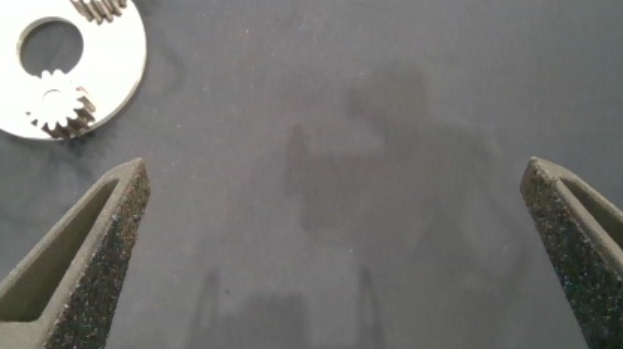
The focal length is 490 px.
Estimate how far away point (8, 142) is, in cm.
35.0
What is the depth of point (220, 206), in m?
0.35
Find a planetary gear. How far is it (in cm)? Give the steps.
Pixel: (63, 112)
Endpoints: (40, 92), (86, 129)
Apparent size = √((86 − 40)² + (129 − 92)²) = 59 px
Actual size ≈ 3.9 cm
Distance from the camera = focal length × actual size ÷ apparent size = 490 × 3.9 ÷ 59 = 32.4 cm
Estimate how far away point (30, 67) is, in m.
0.36
